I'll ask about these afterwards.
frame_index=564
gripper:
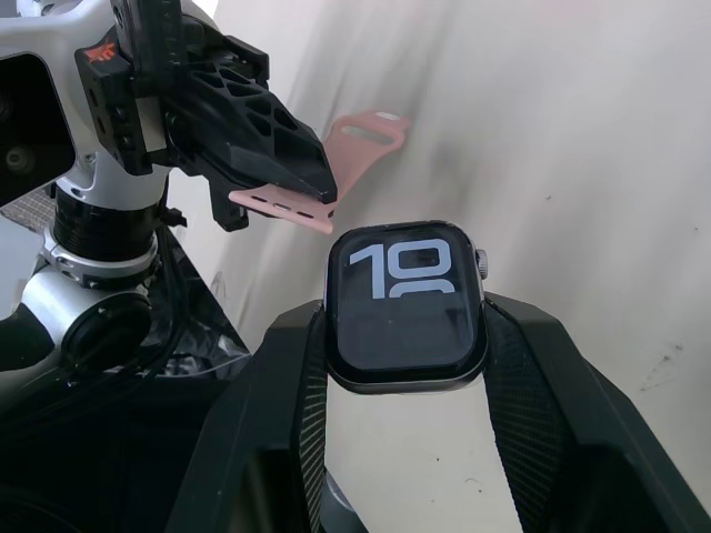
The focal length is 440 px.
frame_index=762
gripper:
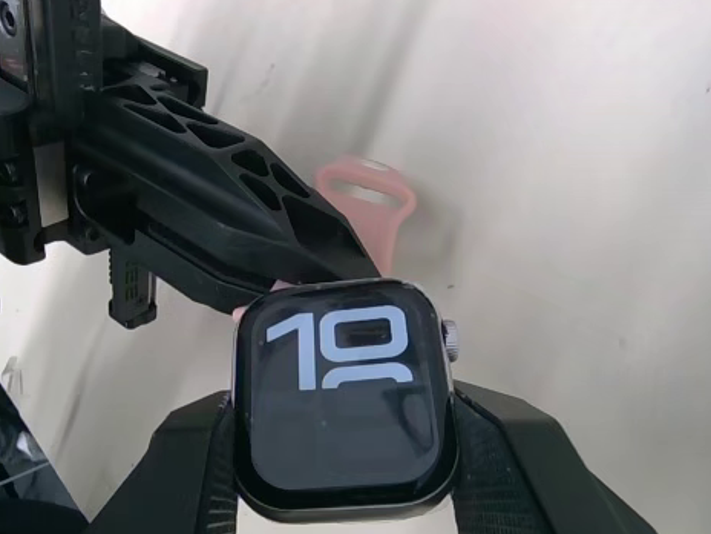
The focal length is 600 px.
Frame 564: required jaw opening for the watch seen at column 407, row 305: 3 centimetres
